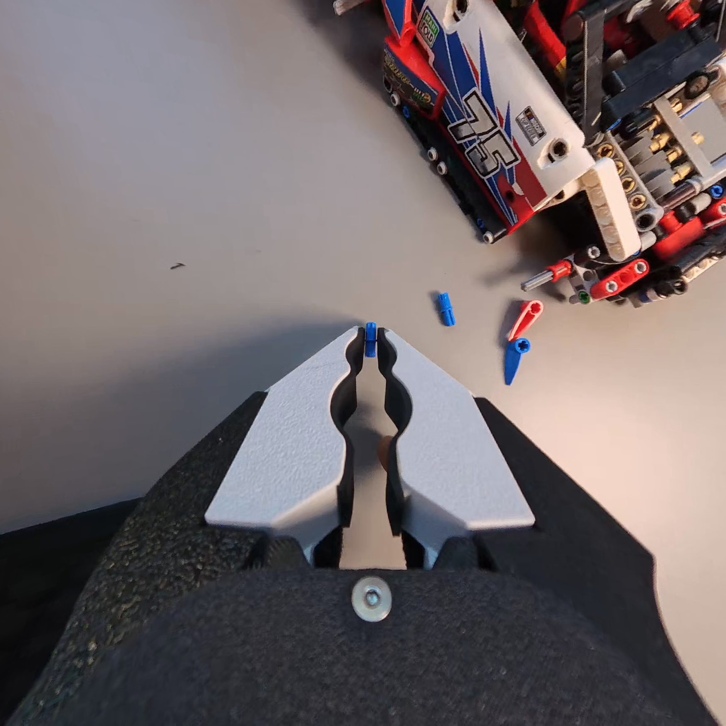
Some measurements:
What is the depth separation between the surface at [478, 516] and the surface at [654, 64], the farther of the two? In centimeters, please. 5.3 cm.
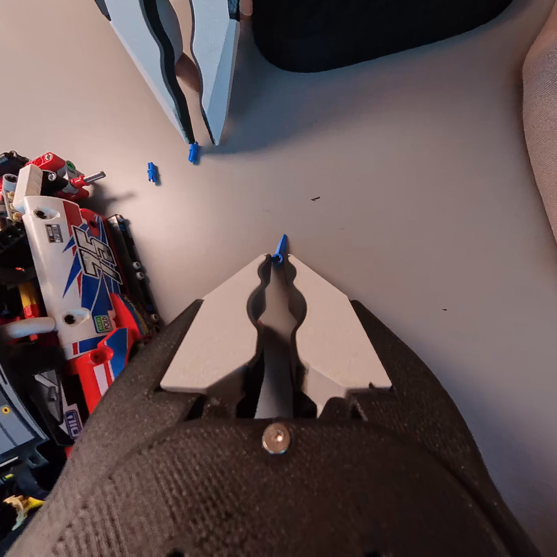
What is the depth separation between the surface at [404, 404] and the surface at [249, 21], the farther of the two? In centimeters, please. 12.8 cm.
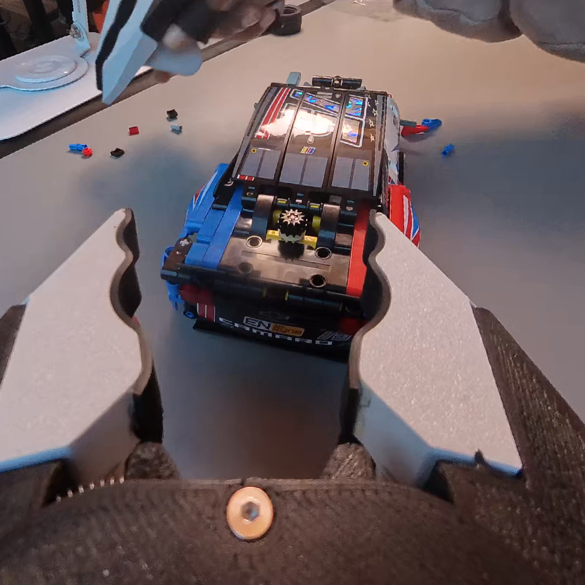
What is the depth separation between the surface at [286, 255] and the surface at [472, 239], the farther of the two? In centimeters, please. 7.9 cm.
